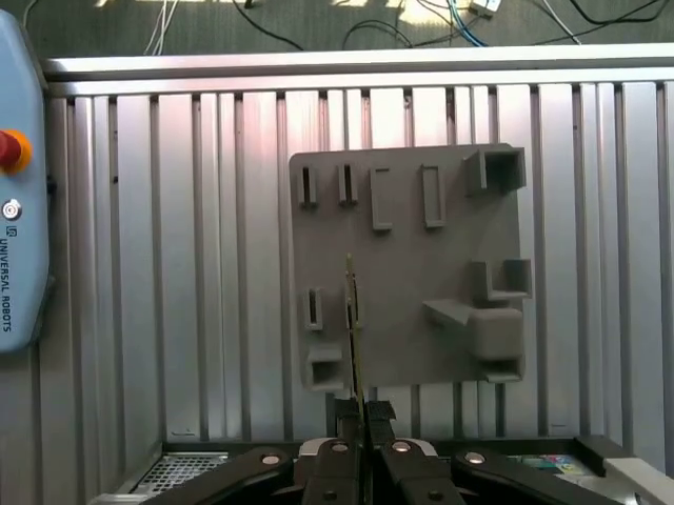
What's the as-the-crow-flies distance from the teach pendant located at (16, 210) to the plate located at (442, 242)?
370 mm or so.
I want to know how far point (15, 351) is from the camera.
360 mm or so.
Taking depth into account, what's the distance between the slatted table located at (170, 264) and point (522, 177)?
Approximately 321 mm.
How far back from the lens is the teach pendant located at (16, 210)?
About 349 mm from the camera.
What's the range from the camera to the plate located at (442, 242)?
381 mm, roughly.
